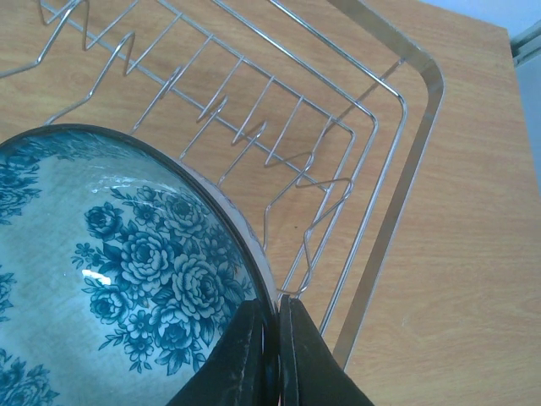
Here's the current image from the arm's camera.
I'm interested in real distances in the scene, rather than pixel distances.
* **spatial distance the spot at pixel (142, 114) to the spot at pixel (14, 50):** 0.099 m
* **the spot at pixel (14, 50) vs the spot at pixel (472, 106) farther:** the spot at pixel (472, 106)
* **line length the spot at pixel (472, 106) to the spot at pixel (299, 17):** 0.231 m
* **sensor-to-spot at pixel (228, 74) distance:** 0.296 m
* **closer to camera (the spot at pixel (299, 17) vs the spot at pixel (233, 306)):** the spot at pixel (233, 306)
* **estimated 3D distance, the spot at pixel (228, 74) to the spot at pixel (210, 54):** 0.024 m
